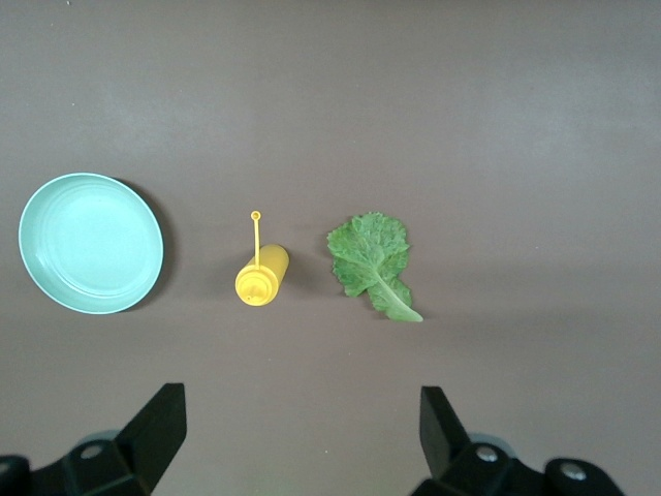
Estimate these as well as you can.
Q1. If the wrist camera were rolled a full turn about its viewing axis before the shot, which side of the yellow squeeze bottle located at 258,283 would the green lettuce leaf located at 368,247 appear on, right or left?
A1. right

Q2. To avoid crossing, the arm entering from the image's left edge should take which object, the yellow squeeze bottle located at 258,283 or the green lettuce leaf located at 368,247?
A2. the yellow squeeze bottle

